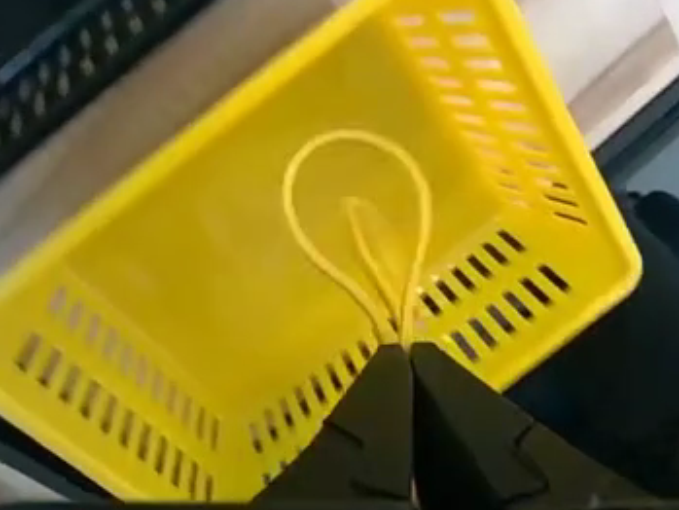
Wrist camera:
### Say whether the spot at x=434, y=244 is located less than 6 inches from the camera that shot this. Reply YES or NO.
NO

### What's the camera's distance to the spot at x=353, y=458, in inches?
I'd say 2.6 inches.

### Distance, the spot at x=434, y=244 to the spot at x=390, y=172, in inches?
About 1.3 inches.

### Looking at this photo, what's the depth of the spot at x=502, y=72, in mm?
About 157 millimetres from the camera.

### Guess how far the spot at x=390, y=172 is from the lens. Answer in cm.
20.9 centimetres or so.

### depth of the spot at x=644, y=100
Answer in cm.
About 22.6 centimetres.

